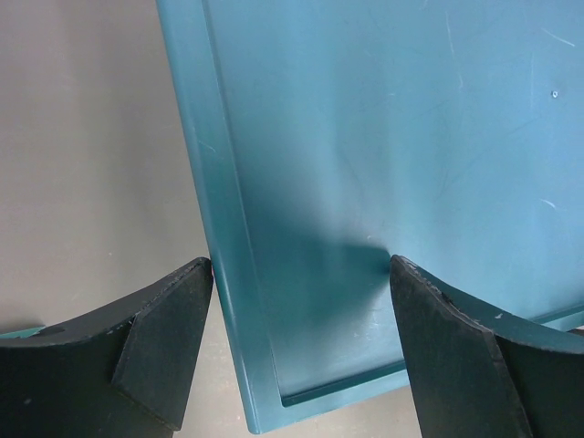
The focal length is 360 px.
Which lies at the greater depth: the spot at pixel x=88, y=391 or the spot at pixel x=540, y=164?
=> the spot at pixel x=540, y=164
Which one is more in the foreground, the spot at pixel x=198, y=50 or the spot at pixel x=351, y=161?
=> the spot at pixel x=198, y=50
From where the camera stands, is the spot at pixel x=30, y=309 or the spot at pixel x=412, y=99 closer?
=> the spot at pixel x=412, y=99
